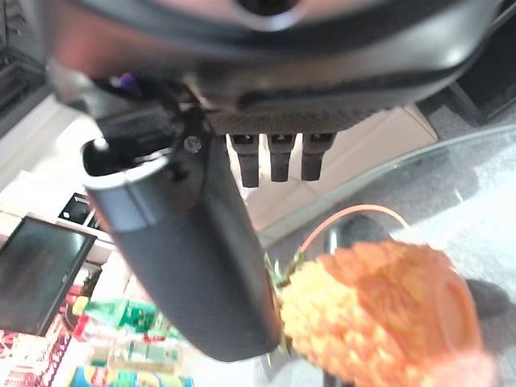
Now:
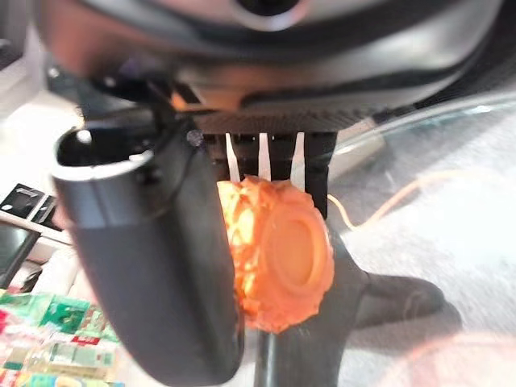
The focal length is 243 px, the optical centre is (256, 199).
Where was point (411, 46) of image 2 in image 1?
on the gripper
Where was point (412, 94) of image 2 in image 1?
on the gripper
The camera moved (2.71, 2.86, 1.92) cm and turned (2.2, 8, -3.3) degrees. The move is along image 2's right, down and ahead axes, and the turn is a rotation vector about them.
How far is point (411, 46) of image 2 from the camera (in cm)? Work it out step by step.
In image 1: it moves with the camera, so can't triangulate
Depth ~ 4.3 cm
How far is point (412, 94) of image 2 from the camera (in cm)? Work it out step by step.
In image 1: it moves with the camera, so can't triangulate
Depth ~ 5.4 cm
